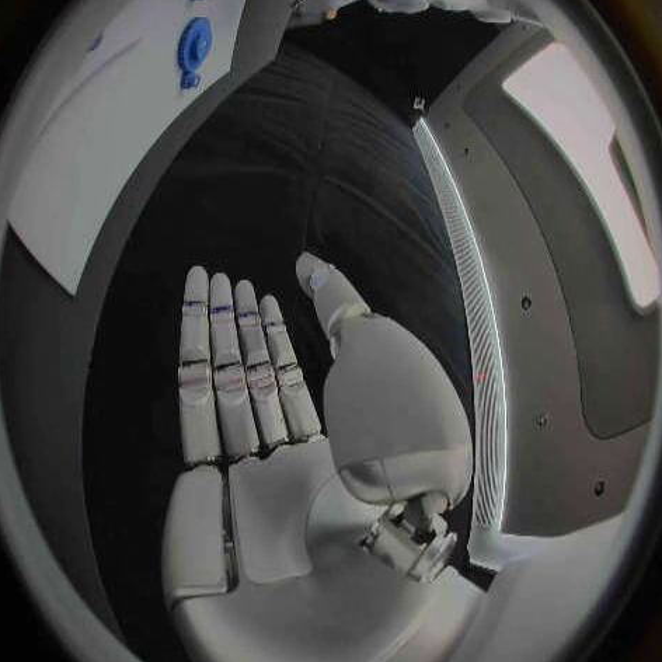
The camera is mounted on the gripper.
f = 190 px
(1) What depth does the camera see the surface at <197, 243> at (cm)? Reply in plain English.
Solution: Seen from the camera, the surface at <197, 243> lies at a depth of 51.8cm.
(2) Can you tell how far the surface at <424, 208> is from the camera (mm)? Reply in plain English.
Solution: The surface at <424, 208> has a depth from the camera of 1204mm.
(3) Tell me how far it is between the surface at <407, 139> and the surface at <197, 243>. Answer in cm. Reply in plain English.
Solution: The distance separating the surface at <407, 139> and the surface at <197, 243> is roughly 219.5cm.
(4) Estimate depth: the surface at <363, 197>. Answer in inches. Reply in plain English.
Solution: The distance from the camera to the surface at <363, 197> is 36.6in.
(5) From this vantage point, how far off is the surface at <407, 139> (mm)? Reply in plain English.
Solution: The surface at <407, 139> is at a depth of 1566mm.
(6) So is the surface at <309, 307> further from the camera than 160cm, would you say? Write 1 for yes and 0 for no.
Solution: 0
